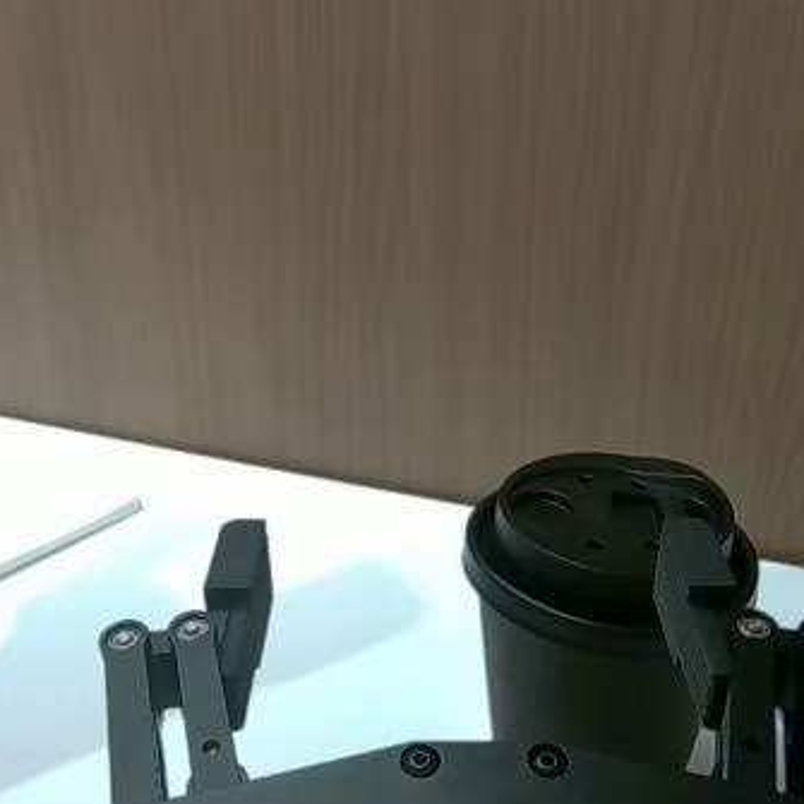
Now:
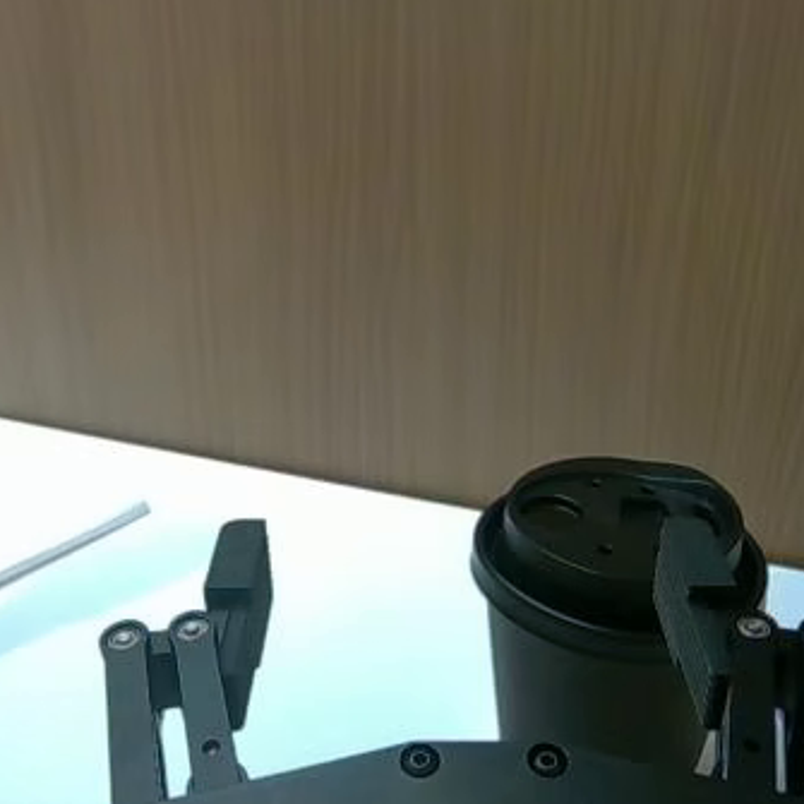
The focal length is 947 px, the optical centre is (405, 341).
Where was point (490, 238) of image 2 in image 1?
[483, 235]
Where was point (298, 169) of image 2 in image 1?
[291, 165]
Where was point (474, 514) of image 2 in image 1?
[465, 510]
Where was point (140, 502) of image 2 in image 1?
[133, 499]
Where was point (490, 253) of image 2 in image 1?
[483, 249]
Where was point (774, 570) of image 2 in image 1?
[764, 565]
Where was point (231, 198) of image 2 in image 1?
[224, 194]
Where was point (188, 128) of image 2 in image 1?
[181, 125]
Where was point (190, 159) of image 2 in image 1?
[183, 156]
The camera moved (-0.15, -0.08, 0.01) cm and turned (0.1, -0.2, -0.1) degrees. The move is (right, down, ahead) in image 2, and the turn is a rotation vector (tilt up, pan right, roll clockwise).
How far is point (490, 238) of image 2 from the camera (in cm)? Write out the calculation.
Match in image 1: (483, 235)
Lens distortion: small
Without the rotation = (483, 235) rotated by (-0.1, 0.2, 0.1) degrees = (486, 237)
Parallax in x = 486 - 490 = -4 px, too small to triangulate
Depth ≈ 44.1 cm
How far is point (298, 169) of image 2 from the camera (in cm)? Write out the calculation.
Match in image 1: (291, 165)
Lens distortion: small
Without the rotation = (291, 165) rotated by (-0.1, 0.2, 0.1) degrees = (295, 167)
Parallax in x = 295 - 298 = -3 px, too small to triangulate
Depth ≈ 45.9 cm
